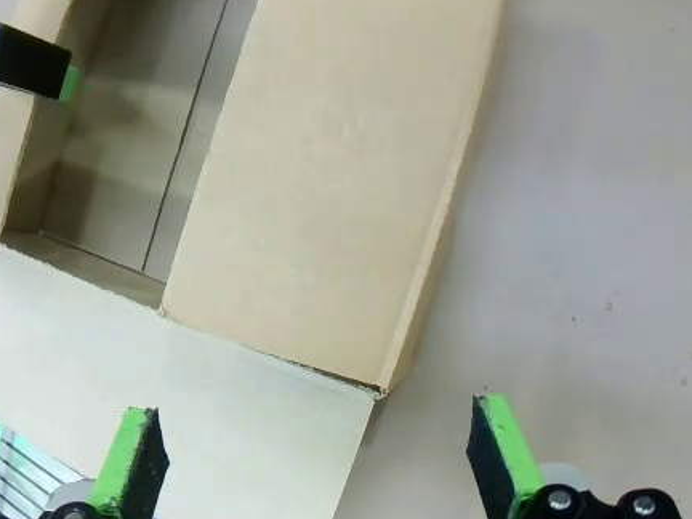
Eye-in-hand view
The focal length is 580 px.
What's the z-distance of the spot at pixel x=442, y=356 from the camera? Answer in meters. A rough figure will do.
The z-distance from the camera to the spot at pixel x=442, y=356 is 0.39 meters.
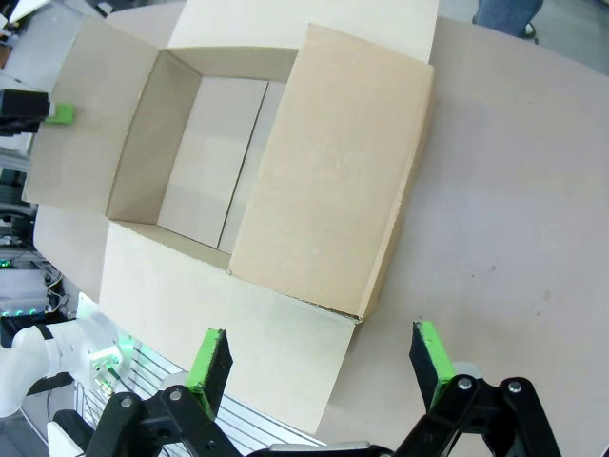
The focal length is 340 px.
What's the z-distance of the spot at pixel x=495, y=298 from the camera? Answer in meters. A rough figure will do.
The z-distance from the camera to the spot at pixel x=495, y=298 is 0.34 meters.
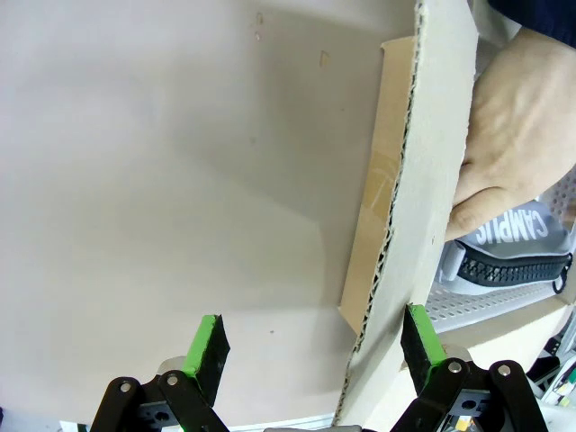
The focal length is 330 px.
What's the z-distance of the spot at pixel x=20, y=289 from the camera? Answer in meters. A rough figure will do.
The z-distance from the camera to the spot at pixel x=20, y=289 is 0.22 meters.
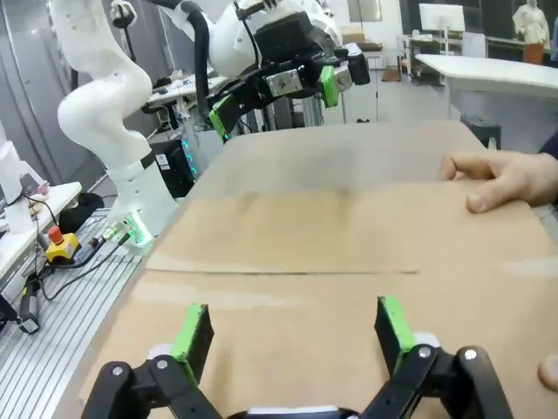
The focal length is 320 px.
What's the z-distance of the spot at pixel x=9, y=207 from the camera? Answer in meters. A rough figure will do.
The z-distance from the camera to the spot at pixel x=9, y=207 is 0.65 meters.
